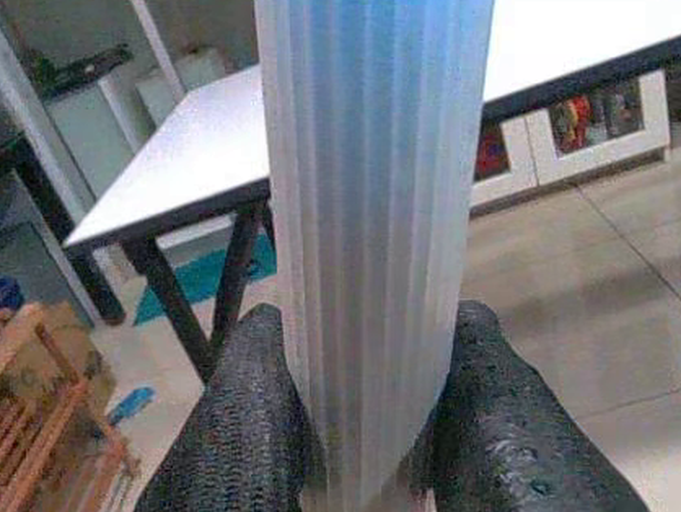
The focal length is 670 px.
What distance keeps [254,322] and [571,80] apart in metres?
0.636

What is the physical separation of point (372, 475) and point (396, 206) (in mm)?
37

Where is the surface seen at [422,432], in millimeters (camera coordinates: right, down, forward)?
(10, 21, 78)

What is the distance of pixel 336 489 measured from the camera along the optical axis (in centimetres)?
8.4

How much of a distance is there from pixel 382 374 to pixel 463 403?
1.0cm

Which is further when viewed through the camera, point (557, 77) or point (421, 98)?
point (557, 77)

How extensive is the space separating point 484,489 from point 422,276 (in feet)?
0.072

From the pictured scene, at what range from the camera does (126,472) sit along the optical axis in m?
1.451

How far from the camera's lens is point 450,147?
63mm

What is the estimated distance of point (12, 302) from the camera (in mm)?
1509

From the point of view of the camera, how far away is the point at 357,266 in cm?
6.5

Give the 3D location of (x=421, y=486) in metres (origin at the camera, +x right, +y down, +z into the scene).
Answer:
(0.010, 0.029, 0.084)

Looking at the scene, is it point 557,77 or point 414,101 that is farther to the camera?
point 557,77

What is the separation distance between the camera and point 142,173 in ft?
2.786

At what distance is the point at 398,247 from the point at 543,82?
64.2 cm

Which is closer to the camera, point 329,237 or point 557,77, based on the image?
point 329,237

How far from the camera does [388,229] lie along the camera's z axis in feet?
0.209

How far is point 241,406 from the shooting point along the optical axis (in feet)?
0.231

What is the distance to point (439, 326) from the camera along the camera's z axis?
0.233 feet

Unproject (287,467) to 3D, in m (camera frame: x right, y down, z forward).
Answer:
(-0.005, 0.021, 0.065)

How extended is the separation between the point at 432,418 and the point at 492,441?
0.011m
